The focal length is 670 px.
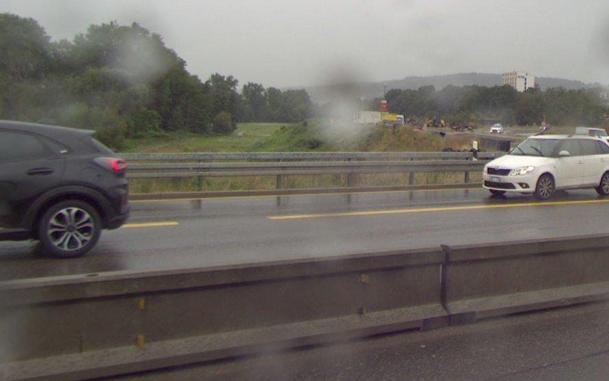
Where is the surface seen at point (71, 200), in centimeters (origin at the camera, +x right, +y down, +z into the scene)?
(-262, 8, 812)

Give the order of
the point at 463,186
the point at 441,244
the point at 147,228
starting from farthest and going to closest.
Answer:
1. the point at 463,186
2. the point at 147,228
3. the point at 441,244

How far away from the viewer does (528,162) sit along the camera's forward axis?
1544 centimetres

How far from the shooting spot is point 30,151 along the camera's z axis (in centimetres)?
806

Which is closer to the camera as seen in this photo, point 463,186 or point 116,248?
point 116,248

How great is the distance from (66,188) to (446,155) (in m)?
12.9

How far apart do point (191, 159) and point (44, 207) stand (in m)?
8.01

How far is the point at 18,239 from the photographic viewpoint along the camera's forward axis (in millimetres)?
8836

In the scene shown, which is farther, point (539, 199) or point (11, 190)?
point (539, 199)

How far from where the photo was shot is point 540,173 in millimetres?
15339

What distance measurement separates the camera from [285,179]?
1820 centimetres

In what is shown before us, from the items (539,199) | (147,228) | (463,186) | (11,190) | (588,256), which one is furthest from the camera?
(463,186)

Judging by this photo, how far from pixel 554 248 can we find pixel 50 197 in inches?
219

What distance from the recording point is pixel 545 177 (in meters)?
15.3

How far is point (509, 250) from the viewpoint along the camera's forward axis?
17.6ft

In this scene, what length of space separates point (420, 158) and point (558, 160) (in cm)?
416

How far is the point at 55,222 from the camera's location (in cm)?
809

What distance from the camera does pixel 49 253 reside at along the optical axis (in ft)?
26.8

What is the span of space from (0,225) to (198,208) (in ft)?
27.7

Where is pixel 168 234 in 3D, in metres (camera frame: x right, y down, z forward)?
(-1.80, 0.55, 9.50)

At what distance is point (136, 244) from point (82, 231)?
625 millimetres

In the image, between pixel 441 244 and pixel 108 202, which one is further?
pixel 108 202

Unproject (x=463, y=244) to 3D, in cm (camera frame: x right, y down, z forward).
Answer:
(126, 40, 521)
